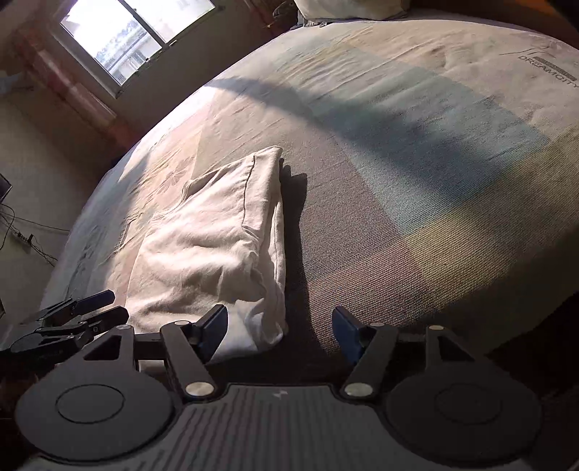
Tell me whether the surface at [435, 126] is closer to the camera than the surface at [227, 80]. (yes/no)
=> Yes
Where along the depth axis is the surface at [61, 226], counting from the camera in inches?
=> ~70.6 inches
Estimate, in the real 3D scene, the distance from the surface at [61, 226] to the surface at [119, 108]. [inches]
=> ~54.4 inches
In this picture, how far from the camera is the surface at [499, 154] in inches?
=> ~6.1 inches
Which is further off, the surface at [498, 299] or the surface at [379, 158]?
=> The surface at [379, 158]
